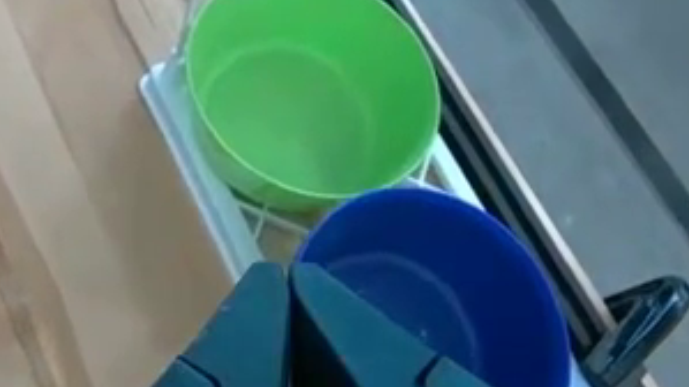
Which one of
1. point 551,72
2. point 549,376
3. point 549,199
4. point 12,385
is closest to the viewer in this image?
point 12,385

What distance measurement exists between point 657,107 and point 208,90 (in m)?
1.637

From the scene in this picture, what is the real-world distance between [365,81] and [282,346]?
31.2 centimetres

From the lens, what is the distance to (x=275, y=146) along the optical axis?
1.215 feet

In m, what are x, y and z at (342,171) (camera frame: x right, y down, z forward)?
(-0.002, -0.011, 0.375)

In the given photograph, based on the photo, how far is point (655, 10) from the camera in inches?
76.70

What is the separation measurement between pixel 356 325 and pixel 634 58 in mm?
1914

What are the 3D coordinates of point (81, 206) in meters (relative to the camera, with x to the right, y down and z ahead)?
(-0.120, 0.006, 0.331)

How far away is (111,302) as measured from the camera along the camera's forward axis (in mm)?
319

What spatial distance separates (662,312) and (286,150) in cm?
19.3

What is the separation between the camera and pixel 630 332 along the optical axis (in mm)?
379

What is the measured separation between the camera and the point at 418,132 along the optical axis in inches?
13.90

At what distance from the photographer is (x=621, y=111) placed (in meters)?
1.758

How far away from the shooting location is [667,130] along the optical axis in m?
1.786

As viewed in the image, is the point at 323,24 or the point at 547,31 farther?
the point at 547,31

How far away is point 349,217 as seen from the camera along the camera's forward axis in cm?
31.2

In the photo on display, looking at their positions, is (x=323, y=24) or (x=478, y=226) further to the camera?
(x=323, y=24)

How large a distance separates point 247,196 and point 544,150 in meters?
1.374

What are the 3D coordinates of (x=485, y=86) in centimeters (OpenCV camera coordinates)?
(28.9, -22.8, 164.3)

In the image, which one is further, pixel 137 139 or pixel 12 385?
pixel 137 139

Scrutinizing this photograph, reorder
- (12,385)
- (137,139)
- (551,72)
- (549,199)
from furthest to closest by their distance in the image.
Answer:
1. (551,72)
2. (549,199)
3. (137,139)
4. (12,385)

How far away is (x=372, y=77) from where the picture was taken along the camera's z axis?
380 millimetres

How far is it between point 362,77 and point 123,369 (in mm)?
183
